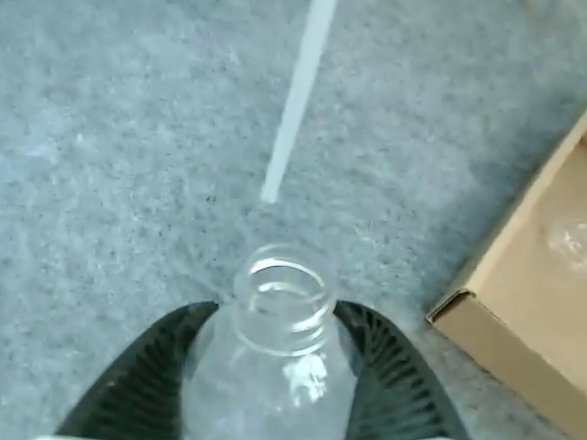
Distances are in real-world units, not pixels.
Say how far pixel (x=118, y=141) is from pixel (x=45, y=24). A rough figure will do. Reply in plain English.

About 0.10 metres, straight-line.

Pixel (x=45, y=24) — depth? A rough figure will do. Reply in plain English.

Looks like 0.27 metres.

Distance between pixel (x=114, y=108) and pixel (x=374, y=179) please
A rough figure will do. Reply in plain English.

That's roughly 0.14 metres.

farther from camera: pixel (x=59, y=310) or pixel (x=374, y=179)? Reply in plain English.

Pixel (x=374, y=179) is farther.

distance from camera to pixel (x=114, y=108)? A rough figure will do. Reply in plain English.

About 0.25 metres.

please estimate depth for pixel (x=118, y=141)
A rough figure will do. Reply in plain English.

It's roughly 0.24 metres from the lens.

